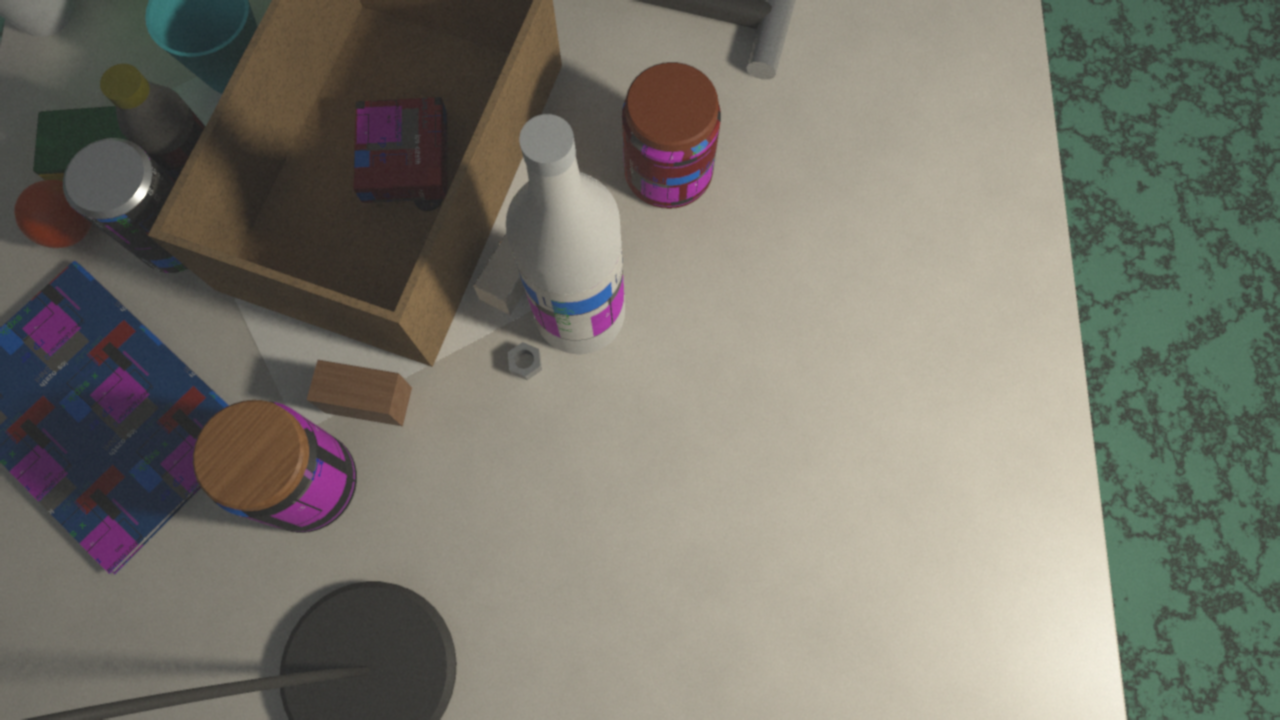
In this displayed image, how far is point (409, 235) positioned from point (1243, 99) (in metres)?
1.656

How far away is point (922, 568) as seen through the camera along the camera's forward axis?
2.599 feet

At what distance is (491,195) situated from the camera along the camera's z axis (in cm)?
83.6

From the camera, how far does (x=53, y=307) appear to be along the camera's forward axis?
844 mm

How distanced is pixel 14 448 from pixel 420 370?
0.327m

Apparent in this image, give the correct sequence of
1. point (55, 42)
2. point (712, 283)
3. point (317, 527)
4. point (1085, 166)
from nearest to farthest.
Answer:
point (317, 527), point (712, 283), point (55, 42), point (1085, 166)

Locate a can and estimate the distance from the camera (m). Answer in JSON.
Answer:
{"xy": [122, 197], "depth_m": 0.747}

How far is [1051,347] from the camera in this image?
2.757 ft

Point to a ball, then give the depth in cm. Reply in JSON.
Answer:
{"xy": [49, 216], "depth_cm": 82.0}

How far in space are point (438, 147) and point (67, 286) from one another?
332 mm

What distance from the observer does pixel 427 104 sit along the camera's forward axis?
86.4 centimetres

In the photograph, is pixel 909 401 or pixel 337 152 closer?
pixel 909 401

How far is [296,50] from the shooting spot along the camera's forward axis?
0.842m

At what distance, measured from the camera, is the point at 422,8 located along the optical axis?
35.13 inches

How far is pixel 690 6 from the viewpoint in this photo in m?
0.909

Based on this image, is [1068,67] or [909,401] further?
[1068,67]

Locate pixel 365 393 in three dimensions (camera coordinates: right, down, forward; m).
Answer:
(-0.213, 0.026, 0.783)

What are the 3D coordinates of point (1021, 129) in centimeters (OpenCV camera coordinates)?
(33.8, -20.4, 89.5)

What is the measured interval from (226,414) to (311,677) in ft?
0.620
